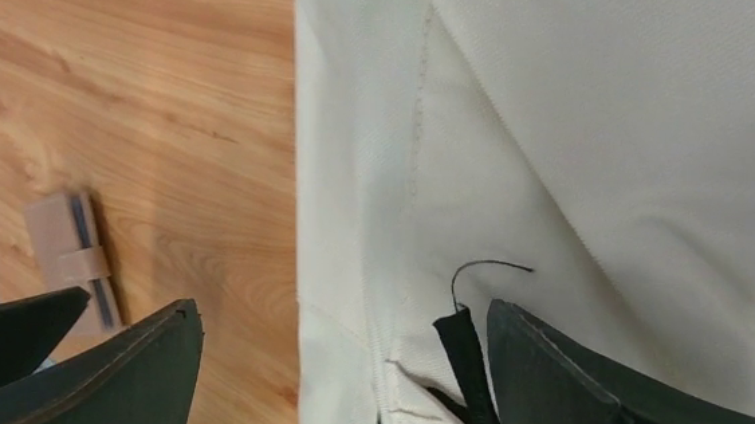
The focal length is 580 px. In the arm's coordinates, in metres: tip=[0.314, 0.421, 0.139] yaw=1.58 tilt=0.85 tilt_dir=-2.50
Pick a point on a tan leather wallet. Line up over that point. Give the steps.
Tan leather wallet: pixel (58, 216)
Going straight down, the gripper lands at: (393, 281)
Offset right in the image ≈ -0.308 m
Offset up in the image ≈ -0.016 m, ignoring height (the point only appears above the landing spot because of the viewpoint)
Image right, in the arm's axes = (cos(yaw), sin(yaw)) = (cos(1.58), sin(1.58)) = (-0.009, 1.000)
Image up, in the arm's axes = (-sin(yaw), cos(yaw)) = (-1.000, -0.009)
Move = offset right × image right + offset up × image up = -0.308 × (-0.009, 1.000) + (-0.016) × (-1.000, -0.009) = (0.019, -0.308) m
Goal = tip + move = (0.314, 0.421) + (0.019, -0.308) = (0.333, 0.113) m
Length of the move = √(0.019² + (-0.308)²) = 0.309 m
Lined up before moving (within 0.02 m)? 0.309 ≥ 0.02, so no
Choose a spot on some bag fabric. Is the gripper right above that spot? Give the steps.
Bag fabric: pixel (606, 106)
Going straight down, the gripper lands at: (393, 281)
Offset right in the image ≈ 0.059 m
Offset up in the image ≈ 0.052 m
Image right, in the arm's axes = (cos(yaw), sin(yaw)) = (cos(1.58), sin(1.58)) = (-0.009, 1.000)
Image up, in the arm's axes = (-sin(yaw), cos(yaw)) = (-1.000, -0.009)
Move = offset right × image right + offset up × image up = 0.059 × (-0.009, 1.000) + 0.052 × (-1.000, -0.009) = (-0.053, 0.059) m
Goal = tip + move = (0.314, 0.421) + (-0.053, 0.059) = (0.261, 0.480) m
Length of the move = √((-0.053)² + 0.059²) = 0.079 m
Lined up (within 0.02 m)? 0.079 ≥ 0.02, so no
